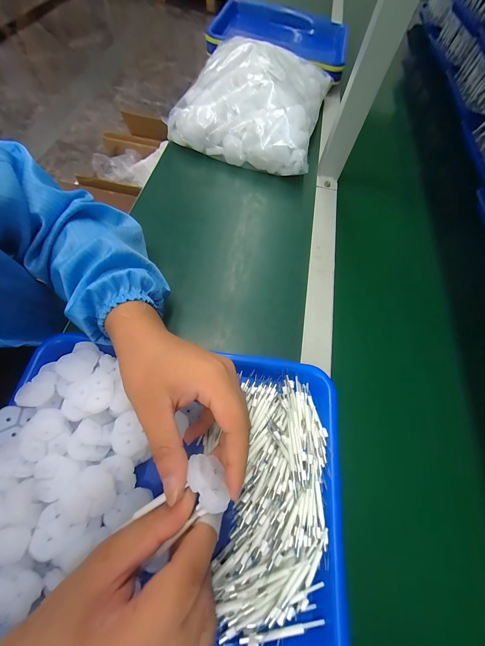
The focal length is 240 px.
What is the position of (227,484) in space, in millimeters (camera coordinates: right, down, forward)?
(-11, 113, 171)

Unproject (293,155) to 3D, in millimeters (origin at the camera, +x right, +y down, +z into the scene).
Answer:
(88, -287, 420)

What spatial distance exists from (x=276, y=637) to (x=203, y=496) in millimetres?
158

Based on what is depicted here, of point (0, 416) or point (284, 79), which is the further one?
point (284, 79)

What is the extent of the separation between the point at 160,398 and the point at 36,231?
0.224 m

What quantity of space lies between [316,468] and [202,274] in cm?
28.0

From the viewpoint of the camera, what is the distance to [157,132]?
0.849 m

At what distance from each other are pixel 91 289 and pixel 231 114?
41.1 centimetres

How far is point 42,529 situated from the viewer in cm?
19.6

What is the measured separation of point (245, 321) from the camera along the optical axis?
0.349 metres

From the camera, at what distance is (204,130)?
1.375 ft

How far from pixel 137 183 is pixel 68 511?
770 mm

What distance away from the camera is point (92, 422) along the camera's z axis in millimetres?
231

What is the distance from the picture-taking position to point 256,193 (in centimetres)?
44.3

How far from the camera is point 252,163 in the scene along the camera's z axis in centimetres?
44.7

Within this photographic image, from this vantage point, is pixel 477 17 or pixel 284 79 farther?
pixel 477 17

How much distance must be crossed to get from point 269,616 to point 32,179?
0.447 m

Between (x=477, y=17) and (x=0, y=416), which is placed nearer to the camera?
(x=0, y=416)

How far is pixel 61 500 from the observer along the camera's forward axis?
0.206 metres

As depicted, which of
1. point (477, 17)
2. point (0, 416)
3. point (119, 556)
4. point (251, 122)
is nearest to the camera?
point (119, 556)

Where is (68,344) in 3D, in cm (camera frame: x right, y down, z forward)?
(-19.2, 2.4, 27.0)

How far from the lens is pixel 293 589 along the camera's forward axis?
20.5 cm

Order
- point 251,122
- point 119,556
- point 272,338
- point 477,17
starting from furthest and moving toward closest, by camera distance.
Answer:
point 477,17
point 251,122
point 272,338
point 119,556
